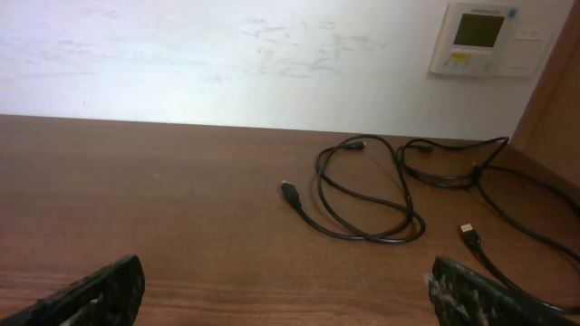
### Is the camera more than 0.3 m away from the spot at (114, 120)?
Yes.

